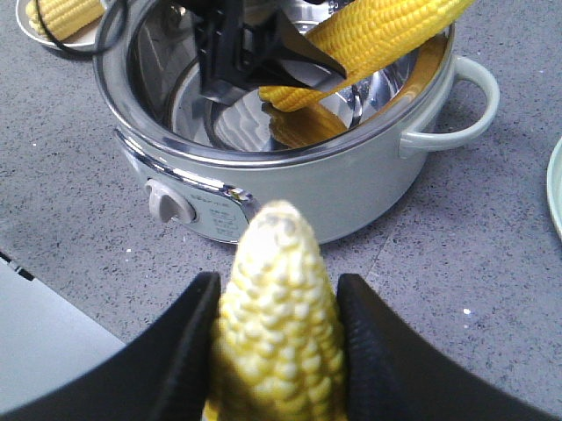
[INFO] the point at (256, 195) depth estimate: 25.7 centimetres
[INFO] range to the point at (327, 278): 9.6 centimetres
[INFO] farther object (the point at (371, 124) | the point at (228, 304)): The point at (371, 124)
